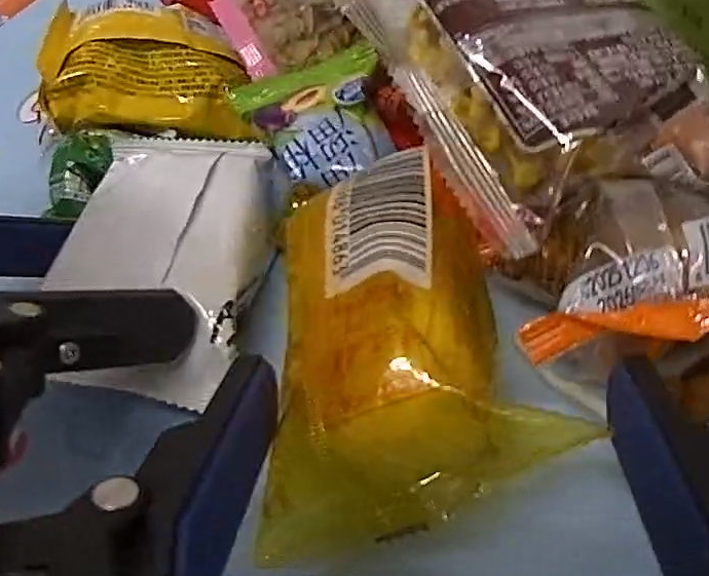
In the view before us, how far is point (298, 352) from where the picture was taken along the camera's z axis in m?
0.12

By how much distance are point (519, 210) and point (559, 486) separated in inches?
2.53

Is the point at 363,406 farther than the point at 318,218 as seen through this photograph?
No

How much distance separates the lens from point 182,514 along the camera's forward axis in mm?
77

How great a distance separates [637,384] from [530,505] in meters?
0.05

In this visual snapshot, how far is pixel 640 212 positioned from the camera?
117mm

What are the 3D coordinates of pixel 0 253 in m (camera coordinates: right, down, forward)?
(-0.111, -0.007, 0.176)

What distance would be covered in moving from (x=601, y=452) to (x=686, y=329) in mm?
45

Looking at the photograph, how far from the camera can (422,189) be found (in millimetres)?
136

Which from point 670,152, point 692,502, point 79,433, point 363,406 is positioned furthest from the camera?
point 79,433

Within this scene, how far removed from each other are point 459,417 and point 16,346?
0.09m

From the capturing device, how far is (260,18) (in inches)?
8.96

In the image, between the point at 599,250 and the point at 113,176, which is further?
the point at 113,176

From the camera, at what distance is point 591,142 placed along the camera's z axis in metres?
0.13

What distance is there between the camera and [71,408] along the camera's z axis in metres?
0.18

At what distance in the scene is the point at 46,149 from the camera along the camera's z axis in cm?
28.9

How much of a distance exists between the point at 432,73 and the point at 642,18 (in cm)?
6.9

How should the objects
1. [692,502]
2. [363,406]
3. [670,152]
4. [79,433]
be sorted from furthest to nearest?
[79,433]
[670,152]
[363,406]
[692,502]

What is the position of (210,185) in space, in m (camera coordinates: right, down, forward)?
(-0.043, -0.029, 0.182)

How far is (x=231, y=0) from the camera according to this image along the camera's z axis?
24.1 cm

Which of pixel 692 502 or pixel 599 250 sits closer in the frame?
pixel 692 502

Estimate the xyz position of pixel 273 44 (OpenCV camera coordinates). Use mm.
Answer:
(-32, -89, 221)
